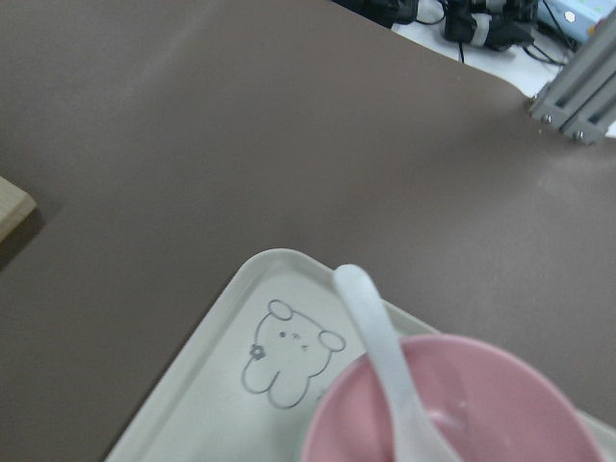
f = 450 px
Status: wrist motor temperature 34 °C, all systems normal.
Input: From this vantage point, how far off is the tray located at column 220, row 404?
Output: About 0.277 m
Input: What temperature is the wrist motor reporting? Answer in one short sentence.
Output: The wrist motor is at 34 °C.
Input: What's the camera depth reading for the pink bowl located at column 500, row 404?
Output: About 0.246 m
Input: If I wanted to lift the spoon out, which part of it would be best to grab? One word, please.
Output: Handle
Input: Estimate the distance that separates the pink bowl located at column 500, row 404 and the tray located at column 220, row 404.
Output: About 0.163 m
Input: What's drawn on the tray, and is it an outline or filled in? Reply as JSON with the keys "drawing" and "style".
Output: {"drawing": "cartoon animal", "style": "outline"}
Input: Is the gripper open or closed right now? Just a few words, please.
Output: Can't tell, gripper not visible
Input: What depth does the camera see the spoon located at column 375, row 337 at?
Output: About 0.241 m
